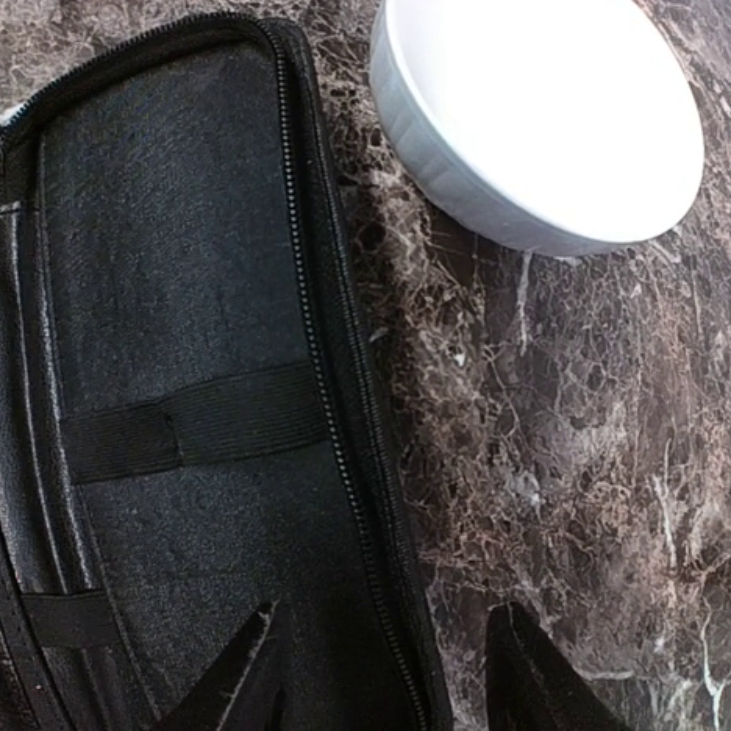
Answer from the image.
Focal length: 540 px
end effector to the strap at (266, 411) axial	4.9 centimetres
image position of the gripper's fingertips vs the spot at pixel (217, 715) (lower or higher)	higher
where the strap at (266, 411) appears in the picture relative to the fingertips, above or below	above
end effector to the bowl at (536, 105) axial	8.5 centimetres
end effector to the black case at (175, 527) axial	3.6 centimetres
